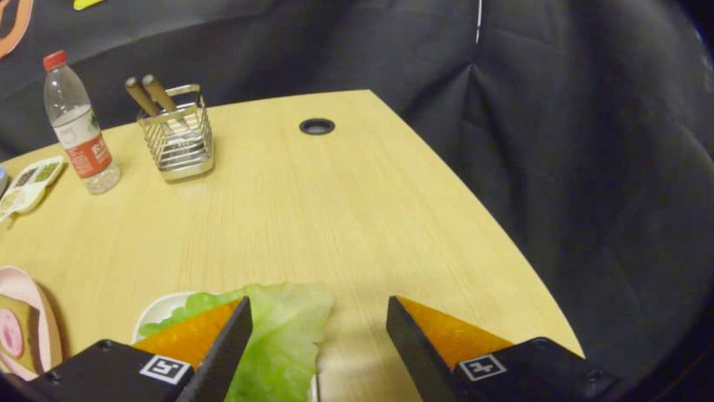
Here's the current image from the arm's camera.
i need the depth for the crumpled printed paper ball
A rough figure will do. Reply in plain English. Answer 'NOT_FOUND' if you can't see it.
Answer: NOT_FOUND
Where in the image do you see the leafy greens, and how far from the camera (in cm)? Answer 'NOT_FOUND' if you can't see it.
Answer: (276, 347), 16cm
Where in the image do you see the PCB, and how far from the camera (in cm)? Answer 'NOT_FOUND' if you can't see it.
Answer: NOT_FOUND
Is the spot at pixel (350, 47) farther from the camera than the spot at pixel (533, 80), or is it the other way around? Reply in plain English.
Answer: The spot at pixel (350, 47), by depth.
